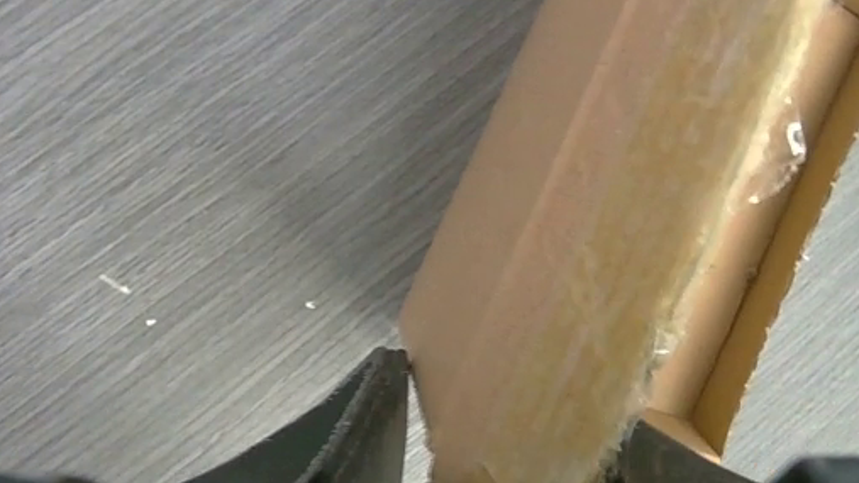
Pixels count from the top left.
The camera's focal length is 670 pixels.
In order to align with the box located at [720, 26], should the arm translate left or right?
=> Right.
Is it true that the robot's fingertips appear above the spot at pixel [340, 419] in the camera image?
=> Yes.
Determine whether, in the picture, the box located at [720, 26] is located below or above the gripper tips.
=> Above.
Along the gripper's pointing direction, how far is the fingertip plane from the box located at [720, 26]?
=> About 0.3 in.
